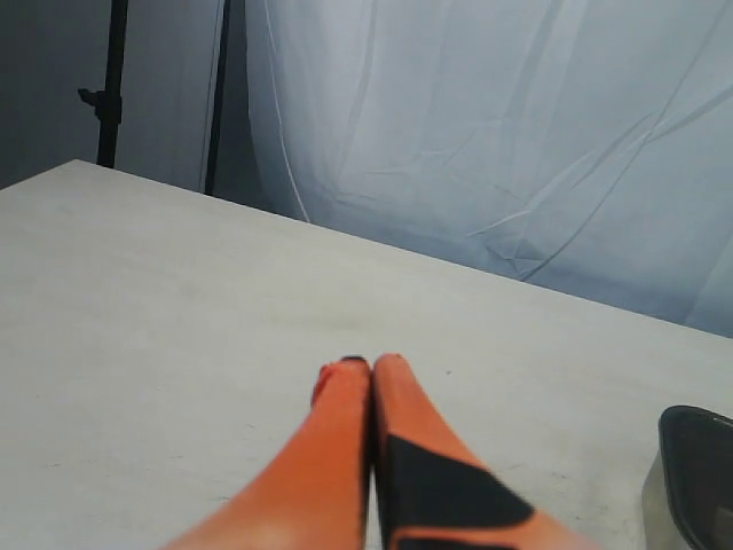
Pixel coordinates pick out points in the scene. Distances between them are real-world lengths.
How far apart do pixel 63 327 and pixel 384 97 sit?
44.4 cm

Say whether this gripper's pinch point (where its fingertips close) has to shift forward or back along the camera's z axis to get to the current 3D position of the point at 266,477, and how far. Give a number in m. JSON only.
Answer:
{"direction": "back", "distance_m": 0.046}

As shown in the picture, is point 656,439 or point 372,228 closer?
point 656,439

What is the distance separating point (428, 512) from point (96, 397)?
0.370 meters

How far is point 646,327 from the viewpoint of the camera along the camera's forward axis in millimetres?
679

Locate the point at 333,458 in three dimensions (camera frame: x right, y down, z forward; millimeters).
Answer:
(-4, 29, 78)

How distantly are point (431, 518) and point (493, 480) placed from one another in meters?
0.014

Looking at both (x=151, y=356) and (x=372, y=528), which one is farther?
(x=151, y=356)

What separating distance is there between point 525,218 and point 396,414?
27.15 inches

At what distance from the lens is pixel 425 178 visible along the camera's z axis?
29.02 inches

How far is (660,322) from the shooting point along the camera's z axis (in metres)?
0.702

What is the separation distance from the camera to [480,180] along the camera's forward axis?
0.731 metres

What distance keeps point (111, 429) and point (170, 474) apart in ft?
0.170

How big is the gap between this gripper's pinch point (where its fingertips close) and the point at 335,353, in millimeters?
367

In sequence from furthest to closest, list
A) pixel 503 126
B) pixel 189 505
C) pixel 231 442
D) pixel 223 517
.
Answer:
pixel 503 126 > pixel 231 442 > pixel 189 505 > pixel 223 517

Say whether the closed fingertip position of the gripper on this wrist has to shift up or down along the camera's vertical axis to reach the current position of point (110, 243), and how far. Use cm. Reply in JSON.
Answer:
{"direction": "up", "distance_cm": 3.7}

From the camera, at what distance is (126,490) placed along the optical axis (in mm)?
321

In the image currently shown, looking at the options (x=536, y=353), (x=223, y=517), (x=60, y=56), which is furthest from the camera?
(x=60, y=56)

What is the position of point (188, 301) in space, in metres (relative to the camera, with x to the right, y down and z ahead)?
(-0.157, 0.047, 0.500)

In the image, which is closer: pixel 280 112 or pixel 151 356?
pixel 151 356

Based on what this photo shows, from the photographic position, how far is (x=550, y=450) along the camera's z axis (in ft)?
1.433

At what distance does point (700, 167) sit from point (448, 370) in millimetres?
433

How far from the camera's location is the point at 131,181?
2.318 feet

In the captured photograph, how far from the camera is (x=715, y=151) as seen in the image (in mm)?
678

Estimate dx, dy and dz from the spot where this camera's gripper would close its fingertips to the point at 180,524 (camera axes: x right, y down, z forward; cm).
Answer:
(-10.2, 11.8, 19.0)

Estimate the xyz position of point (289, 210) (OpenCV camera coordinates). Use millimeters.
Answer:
(-112, -57, 830)

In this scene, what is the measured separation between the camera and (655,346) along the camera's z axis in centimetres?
63.8
